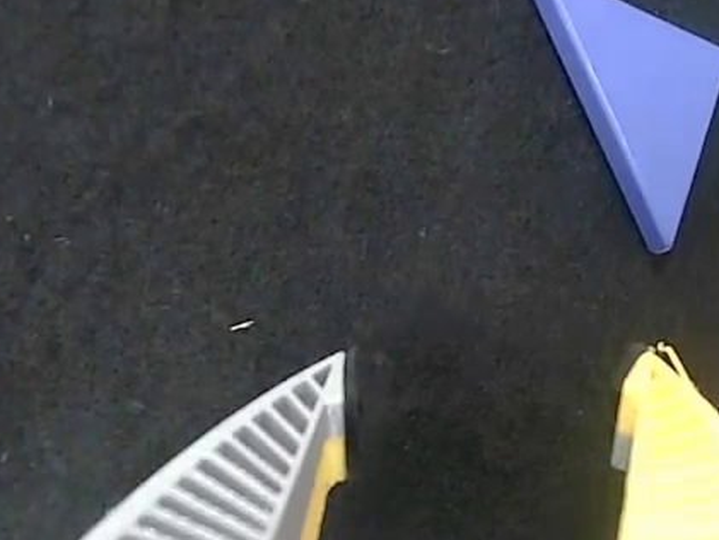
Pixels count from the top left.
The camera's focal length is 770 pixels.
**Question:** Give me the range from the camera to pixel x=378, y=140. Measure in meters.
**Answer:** It's roughly 0.159 meters from the lens.

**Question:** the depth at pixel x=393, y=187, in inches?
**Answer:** About 6.3 inches from the camera.

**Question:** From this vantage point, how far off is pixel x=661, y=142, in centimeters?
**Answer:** 16.4 centimeters or so.

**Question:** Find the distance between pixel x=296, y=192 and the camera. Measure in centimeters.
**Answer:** It's 15.5 centimeters away.

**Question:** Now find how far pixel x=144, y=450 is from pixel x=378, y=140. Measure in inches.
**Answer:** The distance is about 3.0 inches.

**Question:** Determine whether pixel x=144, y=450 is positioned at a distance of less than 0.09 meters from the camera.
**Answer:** No

